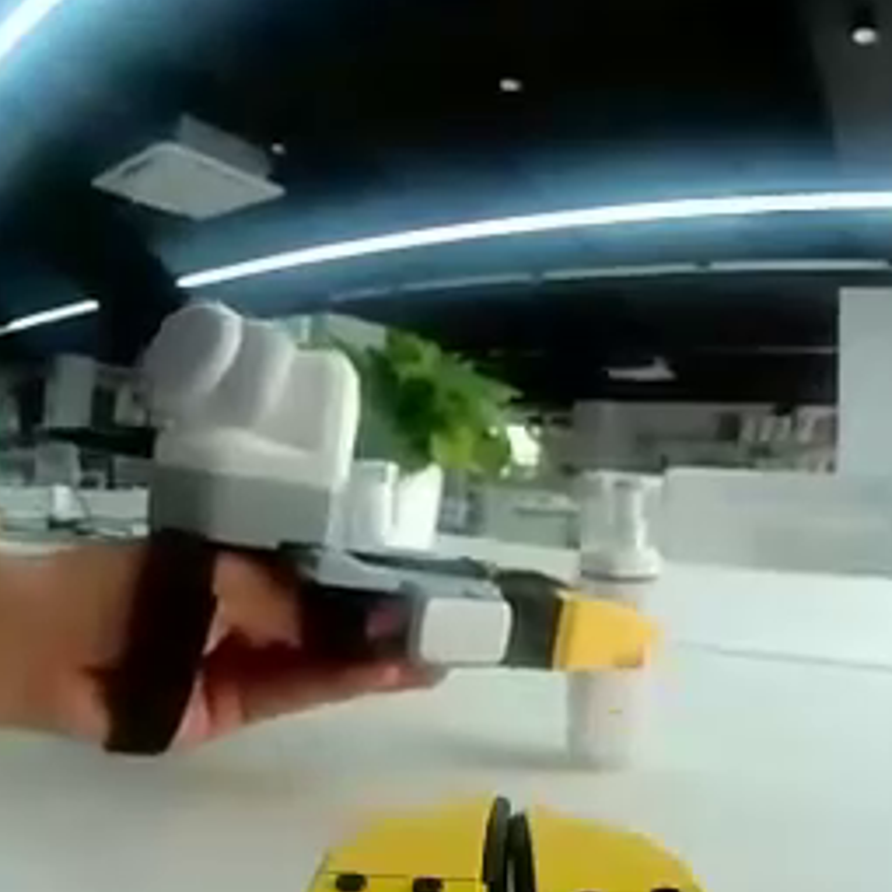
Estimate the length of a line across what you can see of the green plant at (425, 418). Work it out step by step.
True size ≈ 17.0 cm
Edge pixels: (423, 467), (430, 342)
Size in the image = sqrt((430 - 423)^2 + (467 - 342)^2) = 125 px
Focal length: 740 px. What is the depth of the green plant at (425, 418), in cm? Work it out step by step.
Distance = focal length * true size / size in the image = 740 * 17.0 / 125 = 100.6 cm
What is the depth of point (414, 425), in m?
0.97
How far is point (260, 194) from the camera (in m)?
3.83
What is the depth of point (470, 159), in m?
3.63
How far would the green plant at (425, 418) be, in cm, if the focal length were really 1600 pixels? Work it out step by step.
Distance = focal length * true size / size in the image = 1600 * 17.0 / 125 = 217.6 cm
